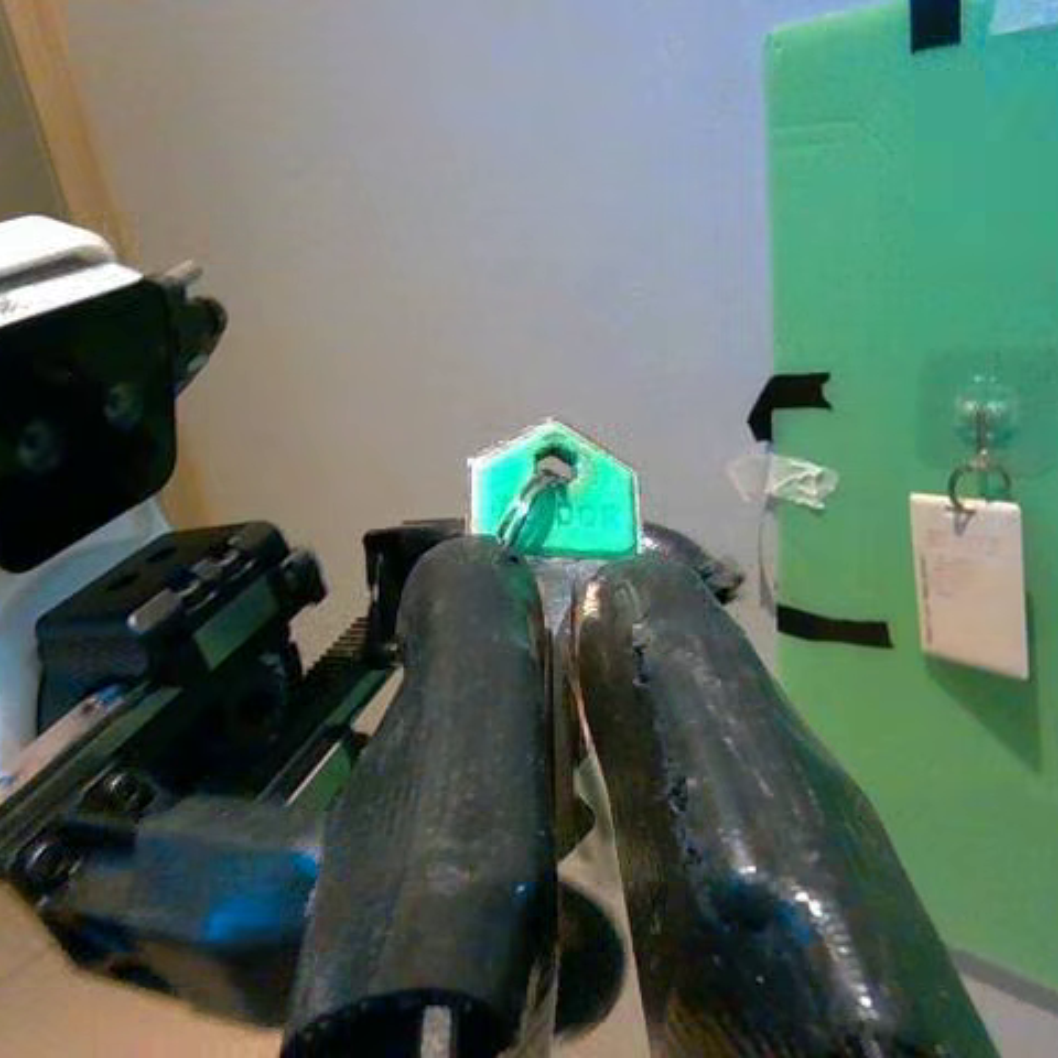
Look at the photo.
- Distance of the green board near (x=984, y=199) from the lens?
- About 31.6 centimetres.
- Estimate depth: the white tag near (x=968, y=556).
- Approximately 35.8 centimetres.
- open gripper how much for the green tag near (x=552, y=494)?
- Roughly 2.1 centimetres.
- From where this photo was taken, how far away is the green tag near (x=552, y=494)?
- That's 11.0 centimetres.
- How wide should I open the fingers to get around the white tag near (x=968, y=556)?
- Something like 4.2 centimetres.
